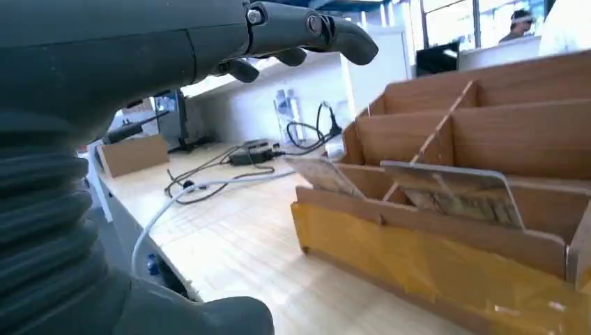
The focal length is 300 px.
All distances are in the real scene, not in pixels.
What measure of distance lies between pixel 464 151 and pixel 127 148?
1184 mm

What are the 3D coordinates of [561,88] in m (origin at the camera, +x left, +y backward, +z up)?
(-0.189, -0.217, 0.061)

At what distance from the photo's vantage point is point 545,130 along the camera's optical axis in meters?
0.197

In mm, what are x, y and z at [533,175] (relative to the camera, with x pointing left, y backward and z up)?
(-163, -210, -2)

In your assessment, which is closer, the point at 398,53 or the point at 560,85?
the point at 560,85

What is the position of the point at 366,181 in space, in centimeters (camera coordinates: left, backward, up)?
(-5.0, -23.2, -0.6)

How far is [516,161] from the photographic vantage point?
0.704 feet

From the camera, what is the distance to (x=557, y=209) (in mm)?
145

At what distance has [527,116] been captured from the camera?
202 millimetres

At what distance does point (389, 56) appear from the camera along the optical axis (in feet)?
2.034

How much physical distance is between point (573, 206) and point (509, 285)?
0.156 feet

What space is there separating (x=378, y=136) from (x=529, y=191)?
15.9cm

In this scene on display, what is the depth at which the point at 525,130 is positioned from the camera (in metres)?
0.205

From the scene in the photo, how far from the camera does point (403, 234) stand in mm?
189

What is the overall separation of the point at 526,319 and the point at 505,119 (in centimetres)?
13.3

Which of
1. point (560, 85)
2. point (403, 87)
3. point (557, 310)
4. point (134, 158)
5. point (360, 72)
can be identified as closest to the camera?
point (557, 310)

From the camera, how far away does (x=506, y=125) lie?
0.696 feet

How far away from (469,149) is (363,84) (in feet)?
1.237

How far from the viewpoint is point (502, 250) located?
14.2 centimetres

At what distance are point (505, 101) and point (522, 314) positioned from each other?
17.6cm

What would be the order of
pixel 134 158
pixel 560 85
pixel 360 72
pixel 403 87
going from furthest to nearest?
pixel 134 158 → pixel 360 72 → pixel 403 87 → pixel 560 85

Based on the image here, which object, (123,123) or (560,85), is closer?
(560,85)

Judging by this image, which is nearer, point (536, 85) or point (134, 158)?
point (536, 85)
